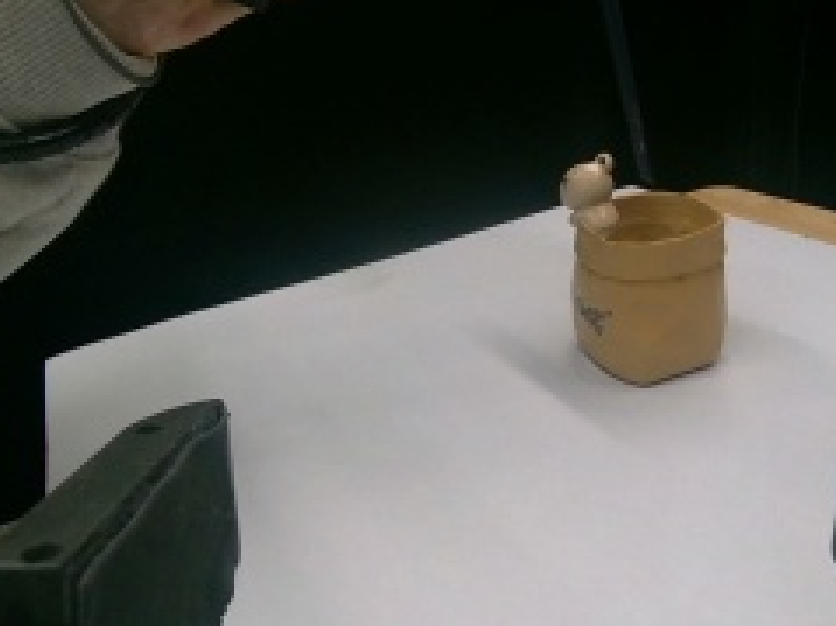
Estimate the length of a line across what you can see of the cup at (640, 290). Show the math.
Physical size ≈ 7.2 cm
Edges: (575, 290), (722, 290)
Size in the image = 722 - 575 = 147 px
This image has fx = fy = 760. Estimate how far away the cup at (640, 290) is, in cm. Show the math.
Distance from the camera = focal length · physical size / size in the image = 760 · 7.2 / 147 = 37.2 cm
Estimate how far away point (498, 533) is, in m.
0.30
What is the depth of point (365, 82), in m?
1.08
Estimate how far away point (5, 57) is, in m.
0.28
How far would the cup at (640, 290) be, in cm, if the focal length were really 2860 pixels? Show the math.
Distance from the camera = focal length · physical size / size in the image = 2860 · 7.2 / 147 = 140.1 cm
